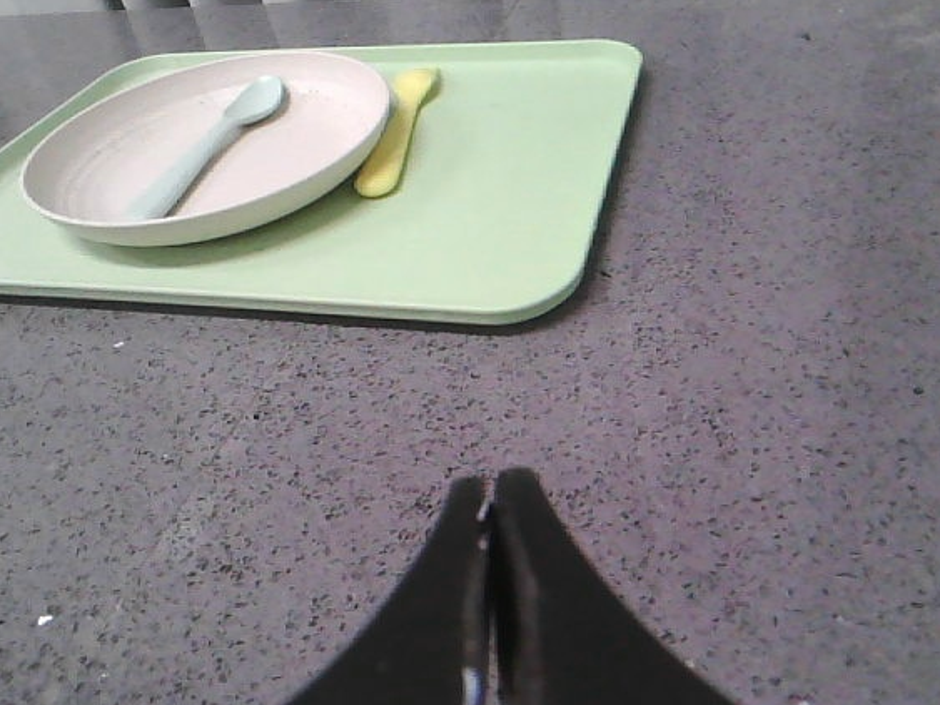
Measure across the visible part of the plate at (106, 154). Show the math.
Real size: about 18.8 cm
Edges: (25, 197), (388, 106)
Size in the image = sqrt((388 - 25)^2 + (197 - 106)^2) = 374 px
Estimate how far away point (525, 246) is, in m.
0.371
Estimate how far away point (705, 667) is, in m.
0.215
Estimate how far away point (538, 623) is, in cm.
7.6
